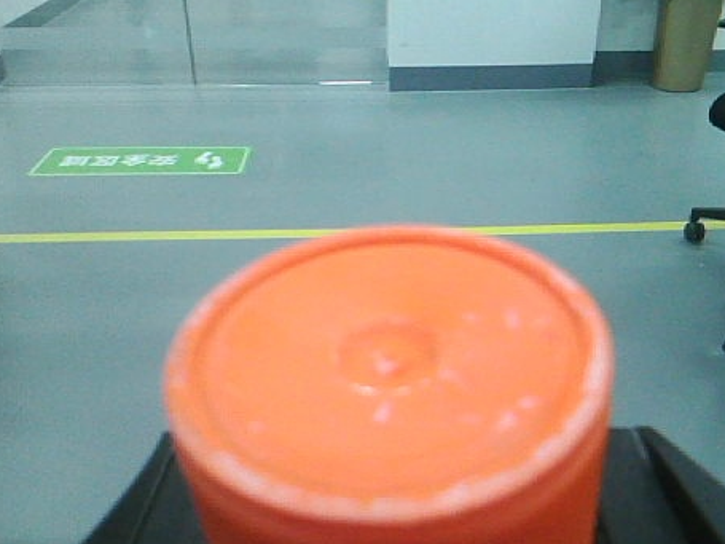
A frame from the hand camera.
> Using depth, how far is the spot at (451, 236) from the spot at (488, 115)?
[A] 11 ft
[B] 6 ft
[A] 11 ft
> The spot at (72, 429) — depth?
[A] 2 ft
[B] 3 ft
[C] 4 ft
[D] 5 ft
[D] 5 ft
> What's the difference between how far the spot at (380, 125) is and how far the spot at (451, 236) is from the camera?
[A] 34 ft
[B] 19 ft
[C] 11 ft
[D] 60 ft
[C] 11 ft
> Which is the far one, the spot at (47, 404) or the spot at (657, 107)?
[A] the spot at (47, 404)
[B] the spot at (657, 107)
[B] the spot at (657, 107)
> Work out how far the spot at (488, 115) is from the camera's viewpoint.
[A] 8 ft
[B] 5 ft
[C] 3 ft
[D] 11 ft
[D] 11 ft
